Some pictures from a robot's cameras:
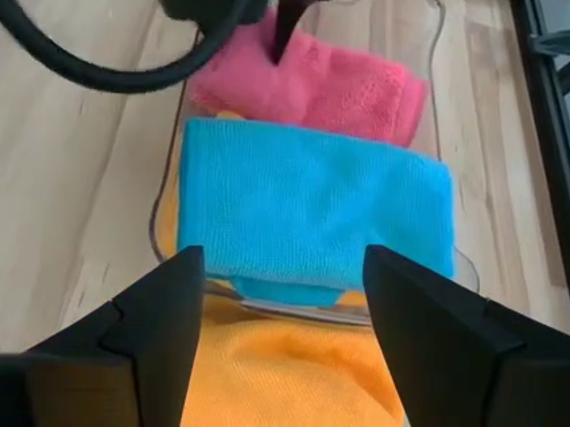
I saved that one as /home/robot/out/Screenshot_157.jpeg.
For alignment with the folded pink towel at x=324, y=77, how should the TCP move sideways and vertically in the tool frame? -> right by 4.6 cm, then up by 1.5 cm
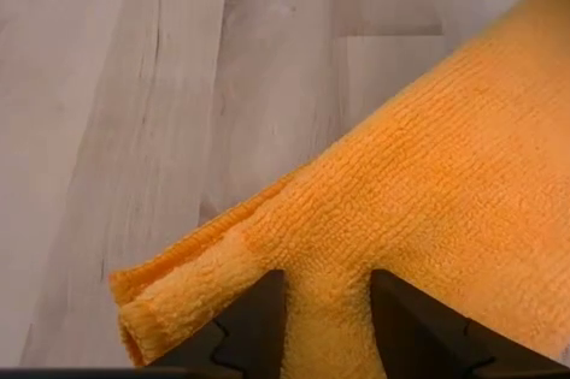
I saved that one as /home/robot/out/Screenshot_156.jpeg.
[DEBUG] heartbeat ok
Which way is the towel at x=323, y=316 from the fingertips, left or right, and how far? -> left by 0.3 cm
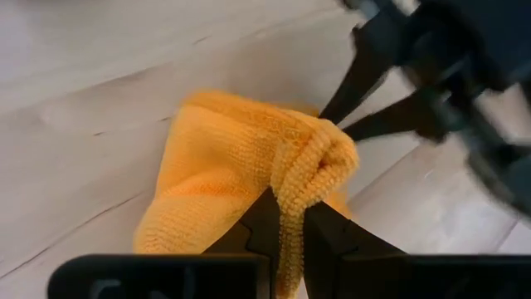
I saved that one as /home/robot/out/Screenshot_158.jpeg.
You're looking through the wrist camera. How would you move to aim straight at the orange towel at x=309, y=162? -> right by 0.5 cm, then up by 1.9 cm
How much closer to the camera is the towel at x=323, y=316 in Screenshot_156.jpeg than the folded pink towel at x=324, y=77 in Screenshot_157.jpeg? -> 23.2 cm
